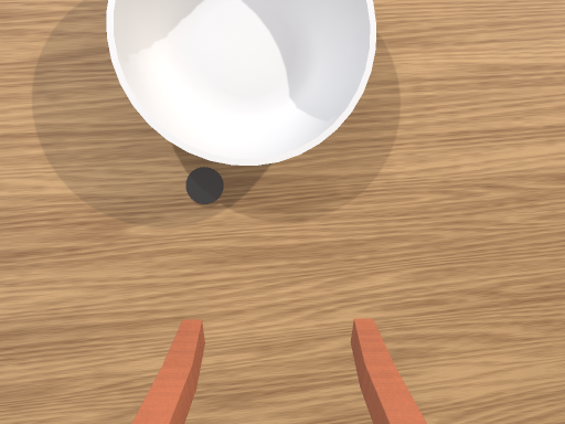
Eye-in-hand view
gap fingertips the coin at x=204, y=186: 0.102 meters
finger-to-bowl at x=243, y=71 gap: 0.135 meters
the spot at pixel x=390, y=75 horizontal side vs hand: right
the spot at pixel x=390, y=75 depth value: 0.209 meters
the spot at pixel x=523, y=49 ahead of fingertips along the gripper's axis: 0.142 meters
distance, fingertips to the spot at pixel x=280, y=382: 0.107 meters
